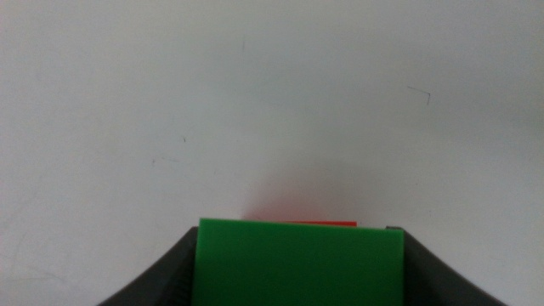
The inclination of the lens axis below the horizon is 76 degrees.
